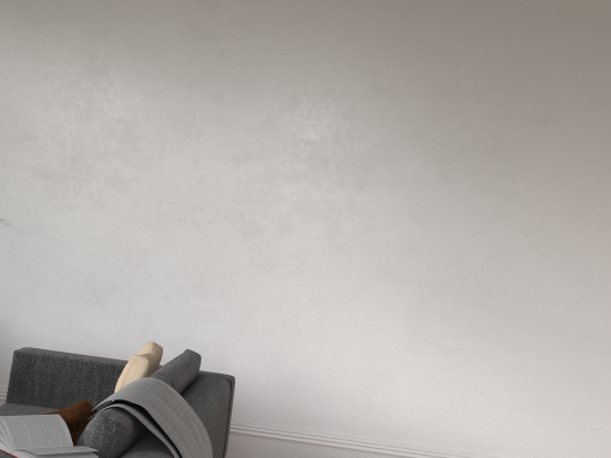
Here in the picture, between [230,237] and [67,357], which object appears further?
[230,237]

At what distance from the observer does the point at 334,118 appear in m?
6.53

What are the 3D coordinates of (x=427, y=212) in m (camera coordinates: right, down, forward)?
(0.79, -0.11, 6.51)

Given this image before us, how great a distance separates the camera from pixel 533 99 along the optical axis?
6.52 meters

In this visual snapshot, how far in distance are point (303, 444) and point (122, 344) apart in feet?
4.43

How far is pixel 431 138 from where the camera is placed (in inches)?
257

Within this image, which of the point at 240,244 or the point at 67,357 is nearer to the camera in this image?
the point at 67,357

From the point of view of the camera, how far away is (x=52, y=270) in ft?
21.4

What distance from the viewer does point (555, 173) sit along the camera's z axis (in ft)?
21.4

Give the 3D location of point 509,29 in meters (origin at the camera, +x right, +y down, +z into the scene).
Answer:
(1.34, -1.32, 6.54)

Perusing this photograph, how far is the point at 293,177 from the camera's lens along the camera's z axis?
21.4ft

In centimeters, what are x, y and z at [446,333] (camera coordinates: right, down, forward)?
(91, 67, 649)

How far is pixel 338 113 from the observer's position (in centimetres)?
653

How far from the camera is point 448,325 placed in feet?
21.3

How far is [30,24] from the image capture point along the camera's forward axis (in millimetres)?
6571

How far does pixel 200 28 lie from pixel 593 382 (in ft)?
11.3

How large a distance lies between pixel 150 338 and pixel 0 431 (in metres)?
3.47

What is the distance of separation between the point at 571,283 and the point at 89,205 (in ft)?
10.5

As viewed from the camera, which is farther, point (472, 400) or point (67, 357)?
point (472, 400)

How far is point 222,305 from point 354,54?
188 centimetres

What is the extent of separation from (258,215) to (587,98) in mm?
2277
